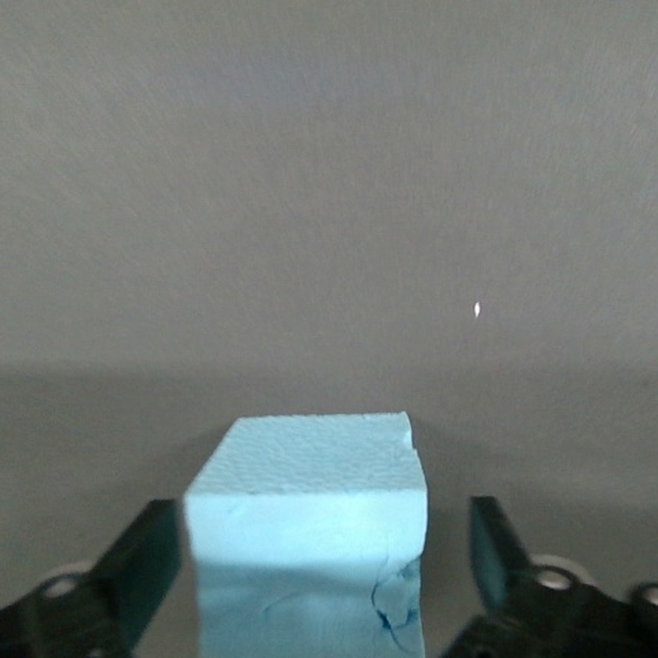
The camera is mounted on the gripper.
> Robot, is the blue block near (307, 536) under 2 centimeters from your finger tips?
no
